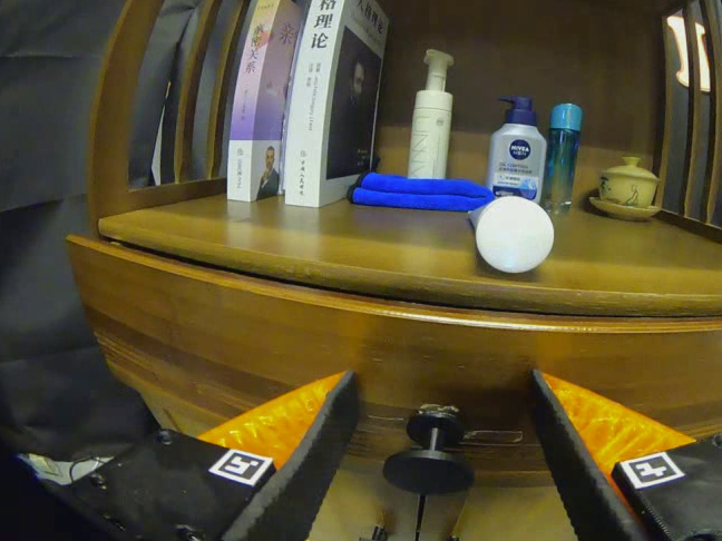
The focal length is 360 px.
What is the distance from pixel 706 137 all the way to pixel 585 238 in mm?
254

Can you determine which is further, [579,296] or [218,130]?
[218,130]

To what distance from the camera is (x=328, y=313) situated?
0.150 metres

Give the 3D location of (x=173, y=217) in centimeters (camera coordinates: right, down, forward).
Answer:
(-15.0, -4.1, 25.7)

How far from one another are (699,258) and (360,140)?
363mm

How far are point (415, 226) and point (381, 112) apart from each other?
29.5 cm

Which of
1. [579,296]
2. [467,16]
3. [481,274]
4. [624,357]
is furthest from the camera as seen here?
[467,16]

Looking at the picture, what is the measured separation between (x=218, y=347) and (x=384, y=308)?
93 millimetres

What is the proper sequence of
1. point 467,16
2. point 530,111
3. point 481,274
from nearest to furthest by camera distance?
point 481,274, point 530,111, point 467,16

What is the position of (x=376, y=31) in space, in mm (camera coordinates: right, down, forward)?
(-3, -318, 344)

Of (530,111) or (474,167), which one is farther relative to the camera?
(474,167)

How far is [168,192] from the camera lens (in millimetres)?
302

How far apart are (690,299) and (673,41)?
47.8cm

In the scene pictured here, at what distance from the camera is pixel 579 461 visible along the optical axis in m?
0.074

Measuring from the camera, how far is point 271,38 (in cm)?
27.4

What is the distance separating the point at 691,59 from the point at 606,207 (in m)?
0.261

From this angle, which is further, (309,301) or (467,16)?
(467,16)

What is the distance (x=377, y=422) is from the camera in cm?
16.2

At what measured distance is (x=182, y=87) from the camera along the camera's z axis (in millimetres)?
281

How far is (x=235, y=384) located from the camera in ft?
0.591

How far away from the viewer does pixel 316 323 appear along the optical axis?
153 millimetres

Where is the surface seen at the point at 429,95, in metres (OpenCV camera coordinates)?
(0.066, -0.219, 0.351)

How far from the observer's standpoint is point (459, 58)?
16.13 inches
